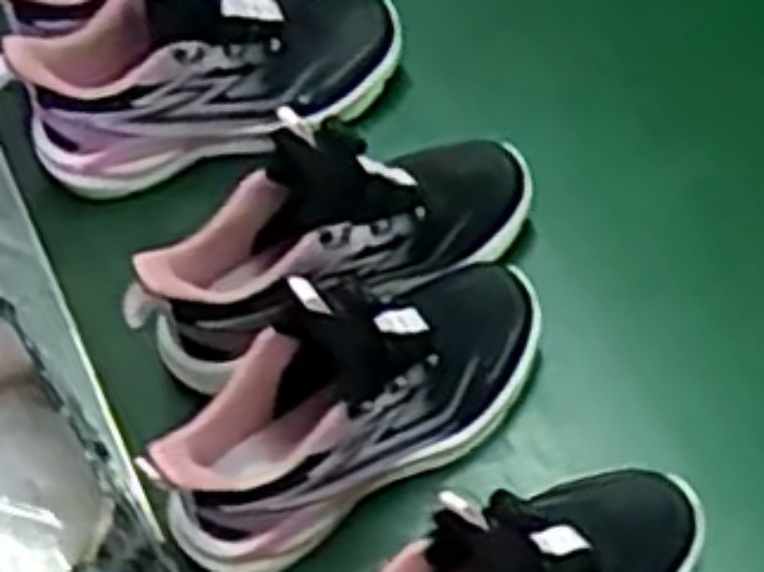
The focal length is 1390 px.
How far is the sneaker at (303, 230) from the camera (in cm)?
81.1
